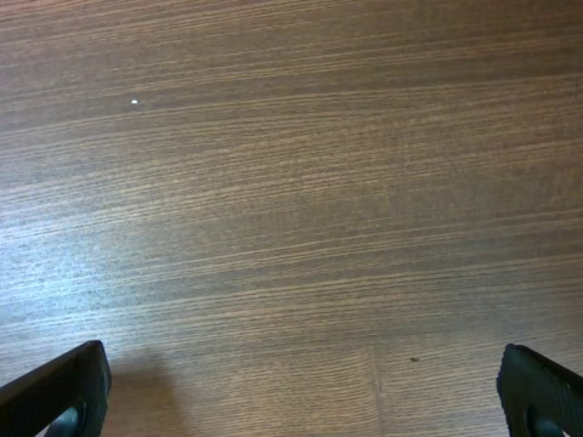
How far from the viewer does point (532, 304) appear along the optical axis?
0.806 ft

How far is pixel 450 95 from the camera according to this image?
0.26 metres

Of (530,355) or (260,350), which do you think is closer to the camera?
(530,355)

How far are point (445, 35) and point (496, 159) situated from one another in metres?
0.09

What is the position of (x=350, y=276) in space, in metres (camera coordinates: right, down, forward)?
(0.039, 0.037, 0.255)

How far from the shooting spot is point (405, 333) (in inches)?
9.84

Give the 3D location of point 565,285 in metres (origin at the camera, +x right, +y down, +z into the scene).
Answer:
(0.177, 0.043, 0.245)

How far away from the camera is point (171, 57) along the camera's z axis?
0.28 m

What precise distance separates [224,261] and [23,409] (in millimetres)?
193

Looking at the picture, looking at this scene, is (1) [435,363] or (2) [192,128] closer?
(1) [435,363]

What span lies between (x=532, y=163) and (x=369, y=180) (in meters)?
0.11

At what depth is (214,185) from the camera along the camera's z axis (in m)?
0.27

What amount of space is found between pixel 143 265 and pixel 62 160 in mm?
93

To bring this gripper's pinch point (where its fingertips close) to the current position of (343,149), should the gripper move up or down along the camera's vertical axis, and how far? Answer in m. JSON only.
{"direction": "up", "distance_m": 0.080}

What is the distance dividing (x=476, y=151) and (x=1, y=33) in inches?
13.46

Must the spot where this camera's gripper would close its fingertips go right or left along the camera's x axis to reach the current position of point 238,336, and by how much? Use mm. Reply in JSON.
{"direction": "left", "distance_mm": 38}

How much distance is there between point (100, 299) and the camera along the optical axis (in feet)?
0.87

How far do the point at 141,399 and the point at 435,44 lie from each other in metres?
0.31

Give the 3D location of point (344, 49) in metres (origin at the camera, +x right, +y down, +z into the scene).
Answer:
(0.036, -0.116, 0.268)

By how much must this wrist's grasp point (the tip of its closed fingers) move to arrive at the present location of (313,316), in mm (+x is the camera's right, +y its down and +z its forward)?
(11, 29, 160)

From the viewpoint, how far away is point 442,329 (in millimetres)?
248

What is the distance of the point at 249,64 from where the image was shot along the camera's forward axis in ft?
0.89

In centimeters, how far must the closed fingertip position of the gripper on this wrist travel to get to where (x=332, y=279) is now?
16.3

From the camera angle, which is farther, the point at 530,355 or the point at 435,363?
the point at 435,363

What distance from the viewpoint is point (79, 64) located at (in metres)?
0.28
